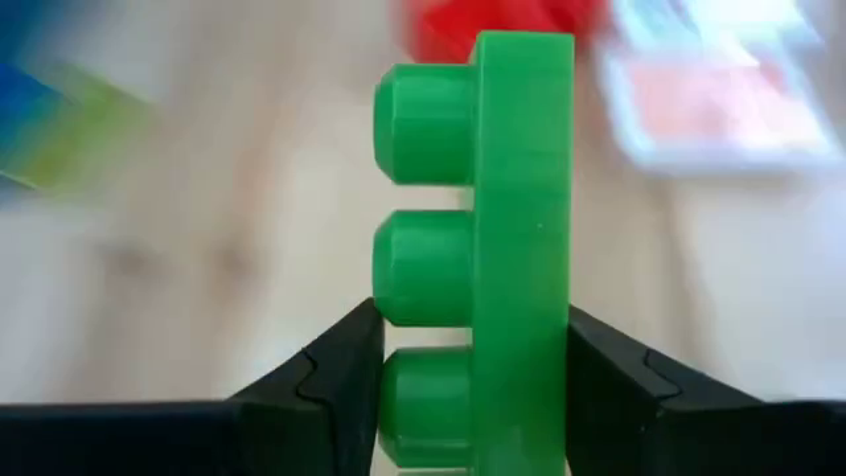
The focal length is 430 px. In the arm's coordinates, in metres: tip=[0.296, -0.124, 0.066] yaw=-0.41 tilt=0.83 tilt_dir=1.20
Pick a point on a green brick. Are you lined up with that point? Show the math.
Green brick: pixel (489, 238)
Spot straight below the gripper: (465, 316)
Offset right in the image ≈ 0.004 m
Offset up in the image ≈ 0.006 m
Image right, in the arm's axes = (cos(yaw), sin(yaw)) = (cos(-0.41), sin(-0.41)) = (0.917, -0.399)
Image up, in the arm's axes = (-sin(yaw), cos(yaw)) = (0.399, 0.917)
Move = offset right * image right + offset up * image up = 0.004 * (0.917, -0.399) + 0.006 * (0.399, 0.917) = (0.006, 0.004) m
Target = tip + move = (0.296, -0.124) + (0.006, 0.004) = (0.302, -0.120) m
Length of the move = sqrt(0.006^2 + 0.004^2) = 0.007 m
Lined up (within 0.02 m)? 0.007 < 0.02, so yes
